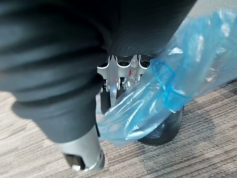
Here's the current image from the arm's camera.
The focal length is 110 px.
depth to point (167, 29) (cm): 6.4
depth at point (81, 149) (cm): 9.9
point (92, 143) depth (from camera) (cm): 10.4
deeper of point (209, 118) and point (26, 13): point (209, 118)
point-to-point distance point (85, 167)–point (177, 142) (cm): 31.1
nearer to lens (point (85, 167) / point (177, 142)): point (85, 167)
